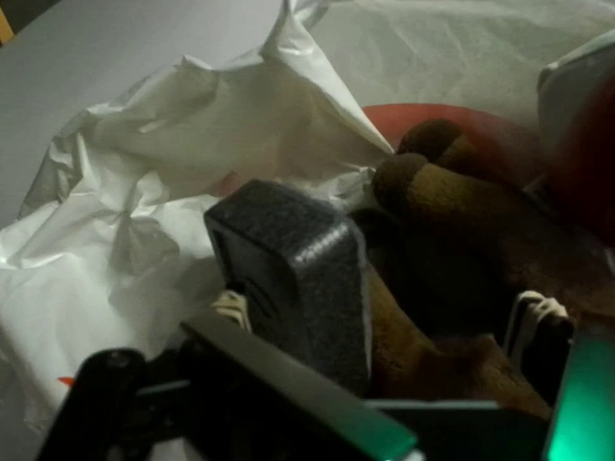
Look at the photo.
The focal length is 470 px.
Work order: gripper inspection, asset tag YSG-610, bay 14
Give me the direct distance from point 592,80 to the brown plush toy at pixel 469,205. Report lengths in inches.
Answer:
Around 2.2 inches, point to point.
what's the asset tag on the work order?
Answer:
YSG-610
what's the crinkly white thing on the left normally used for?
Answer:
Carrying or holding items
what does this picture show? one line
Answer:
A dim close-up of a gripper over a crumpled white plastic bag, with a dark grey block and a fuzzy brown item in view.
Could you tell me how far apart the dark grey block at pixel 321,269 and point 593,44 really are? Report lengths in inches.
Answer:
~4.6 inches
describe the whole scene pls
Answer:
A crinkled white plastic bag lies open on a pale grey surface, with a fuzzy brown item in and around it and something red behind. A dark grey speckled block with rounded edges is near the middle. Dark gripper parts with pale bands wrapped around them fill the bottom of the frame, with a green glow on some edges.
